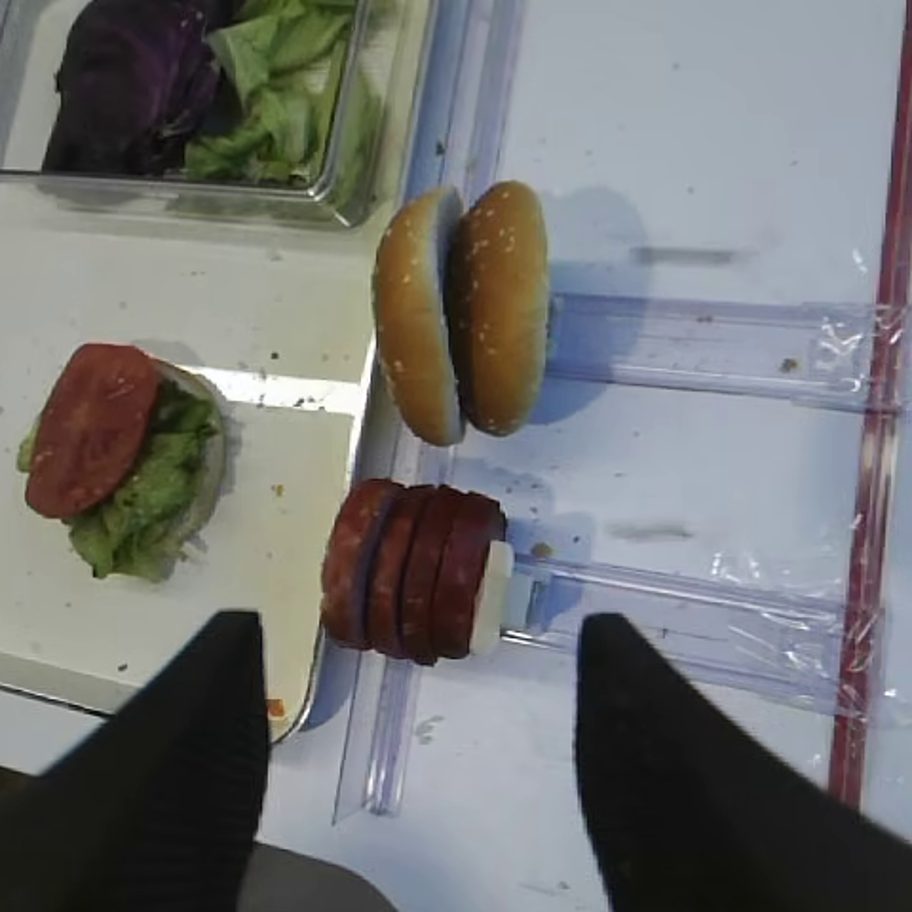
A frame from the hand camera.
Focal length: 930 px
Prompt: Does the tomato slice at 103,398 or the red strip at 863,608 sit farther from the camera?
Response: tomato slice

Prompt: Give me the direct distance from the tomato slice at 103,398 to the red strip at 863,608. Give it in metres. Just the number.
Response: 0.315

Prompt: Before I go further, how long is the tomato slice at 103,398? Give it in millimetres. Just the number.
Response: 79

